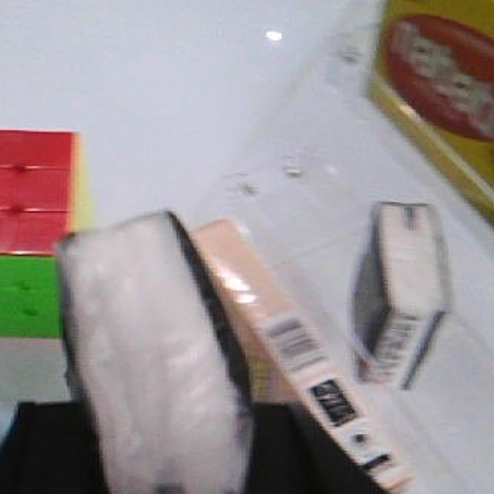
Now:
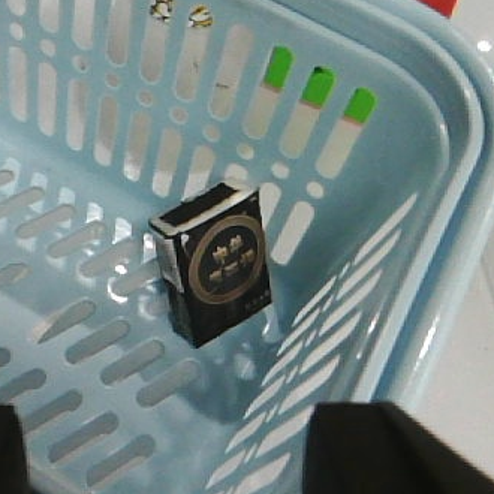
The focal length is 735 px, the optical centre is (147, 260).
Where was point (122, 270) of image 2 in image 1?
out of view
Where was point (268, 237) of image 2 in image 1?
out of view
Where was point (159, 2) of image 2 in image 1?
out of view
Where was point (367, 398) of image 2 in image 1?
out of view
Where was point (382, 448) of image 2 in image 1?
on the gripper
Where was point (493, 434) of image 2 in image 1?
out of view
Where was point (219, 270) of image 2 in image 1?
out of view
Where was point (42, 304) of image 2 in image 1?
out of view
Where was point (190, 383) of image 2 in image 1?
out of view
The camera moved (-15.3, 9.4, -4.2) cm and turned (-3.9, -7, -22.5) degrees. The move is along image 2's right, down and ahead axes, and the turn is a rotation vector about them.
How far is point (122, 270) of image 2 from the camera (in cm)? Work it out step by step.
In image 1: out of view, so can't triangulate
Estimated depth ≈ 41.3 cm
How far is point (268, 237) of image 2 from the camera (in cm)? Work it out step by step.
In image 1: out of view, so can't triangulate
Estimated depth ≈ 39.1 cm
